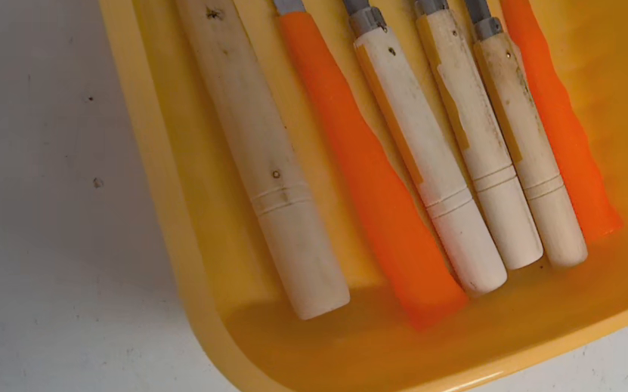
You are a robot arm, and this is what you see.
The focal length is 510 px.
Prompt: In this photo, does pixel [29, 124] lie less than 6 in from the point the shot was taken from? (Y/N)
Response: N

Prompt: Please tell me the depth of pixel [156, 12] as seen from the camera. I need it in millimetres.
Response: 249 mm

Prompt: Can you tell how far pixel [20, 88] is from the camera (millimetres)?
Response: 235 mm

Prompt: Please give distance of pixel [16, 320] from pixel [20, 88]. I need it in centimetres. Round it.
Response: 8 cm

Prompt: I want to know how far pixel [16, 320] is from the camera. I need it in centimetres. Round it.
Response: 22 cm

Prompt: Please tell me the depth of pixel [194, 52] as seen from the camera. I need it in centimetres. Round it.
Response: 25 cm

